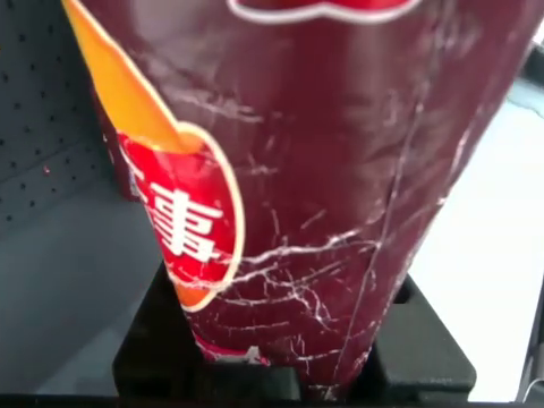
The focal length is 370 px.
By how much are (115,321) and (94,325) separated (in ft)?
0.05

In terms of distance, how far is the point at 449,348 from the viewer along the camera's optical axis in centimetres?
7.6

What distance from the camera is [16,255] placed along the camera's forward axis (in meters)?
0.33

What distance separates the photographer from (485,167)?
53.6 cm

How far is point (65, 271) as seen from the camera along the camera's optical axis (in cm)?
32.8

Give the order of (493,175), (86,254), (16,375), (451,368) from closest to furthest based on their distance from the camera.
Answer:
1. (451,368)
2. (16,375)
3. (86,254)
4. (493,175)

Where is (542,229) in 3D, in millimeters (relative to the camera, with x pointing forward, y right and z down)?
(458, 315, 30)

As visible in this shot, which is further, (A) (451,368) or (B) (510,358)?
(B) (510,358)

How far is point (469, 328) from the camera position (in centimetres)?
33.9

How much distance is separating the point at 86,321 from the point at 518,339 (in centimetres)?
37.4

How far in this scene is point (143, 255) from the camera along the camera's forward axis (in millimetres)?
353

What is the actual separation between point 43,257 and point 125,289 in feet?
0.28

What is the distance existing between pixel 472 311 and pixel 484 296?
2.8 centimetres

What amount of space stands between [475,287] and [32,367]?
398 mm

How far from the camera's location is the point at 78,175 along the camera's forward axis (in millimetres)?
385

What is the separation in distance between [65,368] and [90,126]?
0.23m

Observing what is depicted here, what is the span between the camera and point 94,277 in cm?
32.8

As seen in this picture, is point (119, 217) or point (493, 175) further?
point (493, 175)

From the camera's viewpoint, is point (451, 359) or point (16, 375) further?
point (16, 375)

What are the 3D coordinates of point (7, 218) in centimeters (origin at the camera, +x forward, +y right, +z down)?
(33.3, -25.1, 1.3)

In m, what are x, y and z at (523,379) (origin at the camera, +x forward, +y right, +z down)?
(0.313, 0.202, 0.141)

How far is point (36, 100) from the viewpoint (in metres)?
0.31

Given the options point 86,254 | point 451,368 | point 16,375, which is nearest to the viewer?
point 451,368
